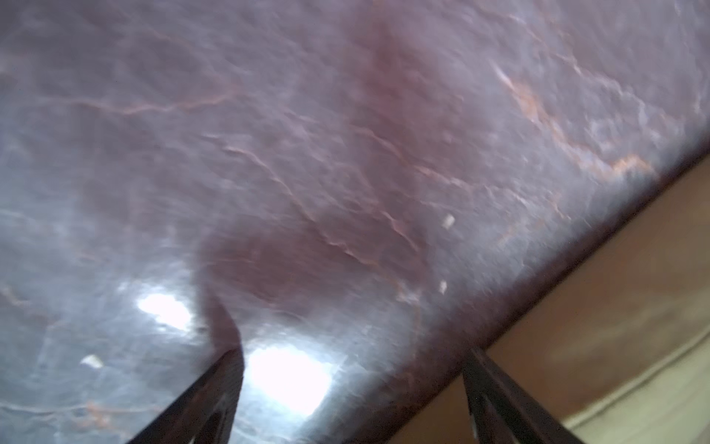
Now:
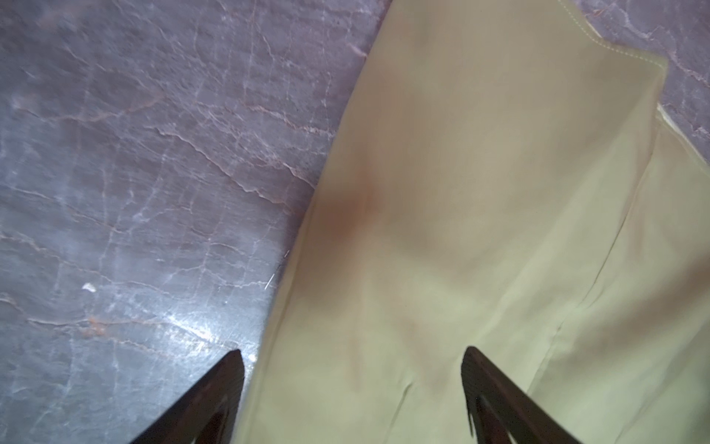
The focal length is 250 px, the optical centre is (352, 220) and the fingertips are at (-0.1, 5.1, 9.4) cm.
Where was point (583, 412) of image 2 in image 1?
out of view
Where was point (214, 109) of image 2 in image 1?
[308, 123]
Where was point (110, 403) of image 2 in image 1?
out of view
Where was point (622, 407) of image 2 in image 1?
out of view
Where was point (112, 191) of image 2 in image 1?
[143, 224]
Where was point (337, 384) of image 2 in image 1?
out of view
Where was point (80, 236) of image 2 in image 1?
[85, 287]
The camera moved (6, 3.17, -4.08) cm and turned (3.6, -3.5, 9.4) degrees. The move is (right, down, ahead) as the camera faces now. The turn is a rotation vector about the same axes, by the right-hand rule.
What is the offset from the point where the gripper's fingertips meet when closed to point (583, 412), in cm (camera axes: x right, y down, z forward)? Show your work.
In image 1: out of view, so can't triangulate
Depth by eye ≈ 18.4 cm
Right of the camera ≈ 17.1 cm
Down from the camera ≈ 13.3 cm
From the fingertips = (right, down, depth) - fingertips = (17.1, 13.3, 18.4) - (-0.1, 5.1, 9.4) = (17.2, 8.2, 9.0) cm
Is that point where the fingertips would close? no
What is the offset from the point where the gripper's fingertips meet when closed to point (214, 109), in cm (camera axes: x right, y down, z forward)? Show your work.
In image 1: (308, 123)
Lens distortion: small
Without the rotation = (308, 123) rotated by (-3.6, 3.5, -9.4) degrees = (311, 148)
Disparity in x = 311 - 214 = 97 px
Pixels from centre = 311 - 352 = -41 px
Depth = (focal length * move right - pixels from centre * move ahead) / disparity = (250 * 6 - (-41) * (-4.08)) / 97 = (1500 - 167.28) / 97 = 1332.72 / 97 = 13.7 cm
Right of the camera ≈ -7.6 cm
Down from the camera ≈ -5.7 cm
From the fingertips = (right, down, depth) - fingertips = (-7.6, -5.7, 13.7) - (-0.1, 5.1, 9.4) = (-7.5, -10.8, 4.3) cm
Is that point where the fingertips would close? no
